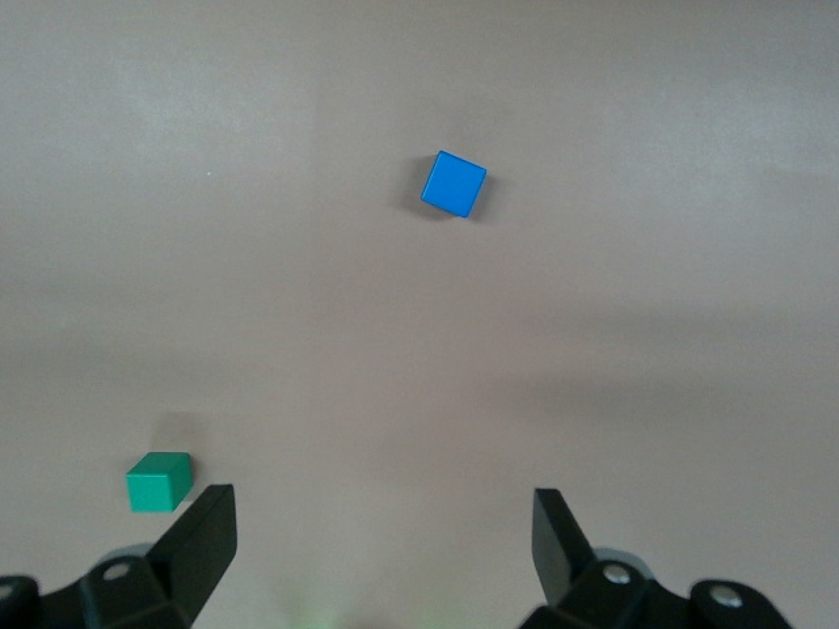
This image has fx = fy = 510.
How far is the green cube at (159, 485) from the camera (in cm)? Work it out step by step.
Real size: about 6.7 cm
Endpoints: (159, 452), (159, 511)
Size in the image = 511 - 452 = 59 px
Distance = focal length * real size / size in the image = 510 * 6.7 / 59 = 57.9 cm
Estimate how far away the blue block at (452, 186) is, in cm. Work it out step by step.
Real size: about 4.9 cm
Endpoints: (443, 208), (464, 160)
Size in the image = sqrt((464 - 443)^2 + (208 - 160)^2) = 52 px
Distance = focal length * real size / size in the image = 510 * 4.9 / 52 = 48.1 cm
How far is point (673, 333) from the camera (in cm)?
57.4
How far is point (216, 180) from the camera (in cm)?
52.9
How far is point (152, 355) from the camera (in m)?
0.578
